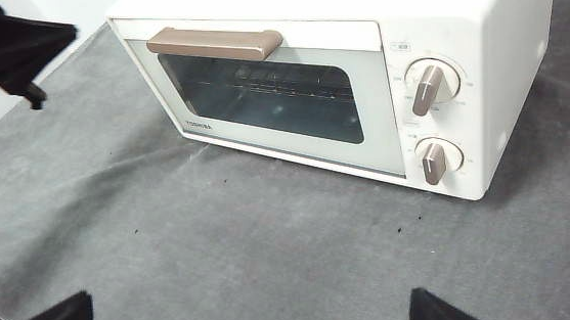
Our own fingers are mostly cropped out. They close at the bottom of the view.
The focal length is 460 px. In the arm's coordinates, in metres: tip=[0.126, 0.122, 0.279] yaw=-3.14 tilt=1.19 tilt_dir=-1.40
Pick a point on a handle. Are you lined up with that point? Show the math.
Handle: pixel (250, 46)
Where the gripper would land if it went straight down: below the picture
Offset right in the picture ≈ -0.026 m
Offset up in the picture ≈ 0.262 m
Picture right, in the arm's axes = (cos(yaw), sin(yaw)) = (cos(-3.14), sin(-3.14)) = (-1.000, -0.002)
Picture up, in the arm's axes = (-sin(yaw), cos(yaw)) = (0.002, -1.000)
Move = offset right × picture right + offset up × picture up = -0.026 × (-1.000, -0.002) + 0.262 × (0.002, -1.000) = (0.027, -0.262) m
Target = tip + move = (0.126, 0.122) + (0.027, -0.262) = (0.153, -0.140) m
Length of the move = √(0.027² + (-0.262)²) = 0.263 m
Lined up (within 0.02 m)? 0.263 ≥ 0.02, so no
